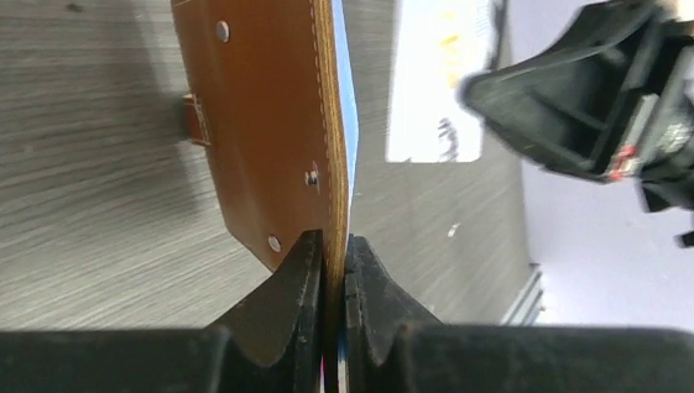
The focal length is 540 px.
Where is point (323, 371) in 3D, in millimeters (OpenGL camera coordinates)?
(-5, -37, -114)

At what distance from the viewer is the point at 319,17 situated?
108 mm

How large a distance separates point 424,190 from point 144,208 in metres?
0.298

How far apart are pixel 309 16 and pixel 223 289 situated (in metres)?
0.193

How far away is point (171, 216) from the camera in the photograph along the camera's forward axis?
24.6 cm

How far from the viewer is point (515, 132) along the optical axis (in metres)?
0.274

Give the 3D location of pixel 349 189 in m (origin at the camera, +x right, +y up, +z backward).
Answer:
(0.000, 0.002, -0.116)

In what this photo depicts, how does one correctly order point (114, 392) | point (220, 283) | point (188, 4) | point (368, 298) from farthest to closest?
point (220, 283), point (188, 4), point (368, 298), point (114, 392)

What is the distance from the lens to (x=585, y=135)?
28.6 centimetres

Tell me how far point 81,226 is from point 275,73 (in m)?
0.121

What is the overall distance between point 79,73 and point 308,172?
5.20 inches

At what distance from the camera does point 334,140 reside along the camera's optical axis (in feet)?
0.371

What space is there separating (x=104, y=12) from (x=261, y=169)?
0.372 feet

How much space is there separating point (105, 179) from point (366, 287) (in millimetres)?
158

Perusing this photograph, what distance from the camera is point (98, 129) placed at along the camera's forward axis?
21.5 centimetres

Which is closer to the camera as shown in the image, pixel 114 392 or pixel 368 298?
pixel 114 392

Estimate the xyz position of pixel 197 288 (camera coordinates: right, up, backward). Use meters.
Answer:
(-0.073, -0.044, -0.259)

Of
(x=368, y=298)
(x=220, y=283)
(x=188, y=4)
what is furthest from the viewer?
(x=220, y=283)

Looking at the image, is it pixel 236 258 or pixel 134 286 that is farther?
pixel 236 258

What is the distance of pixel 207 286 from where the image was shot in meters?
0.264

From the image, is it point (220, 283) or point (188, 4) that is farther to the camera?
point (220, 283)

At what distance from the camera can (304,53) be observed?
0.381ft

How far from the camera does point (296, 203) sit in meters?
0.146
